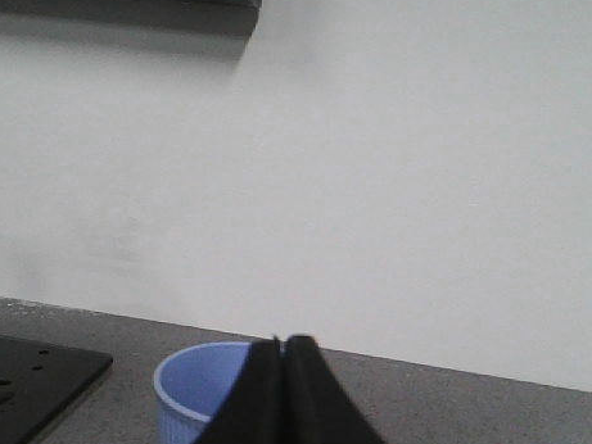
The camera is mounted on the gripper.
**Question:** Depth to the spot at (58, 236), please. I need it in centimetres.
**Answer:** 62.6 centimetres, roughly.

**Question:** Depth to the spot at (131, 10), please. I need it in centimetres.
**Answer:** 57.2 centimetres, roughly.

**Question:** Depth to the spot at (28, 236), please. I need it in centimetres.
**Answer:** 63.1 centimetres, roughly.

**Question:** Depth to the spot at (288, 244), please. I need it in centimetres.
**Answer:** 59.4 centimetres, roughly.

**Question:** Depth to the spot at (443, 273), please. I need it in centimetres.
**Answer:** 58.1 centimetres, roughly.

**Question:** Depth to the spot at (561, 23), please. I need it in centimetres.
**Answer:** 52.2 centimetres, roughly.

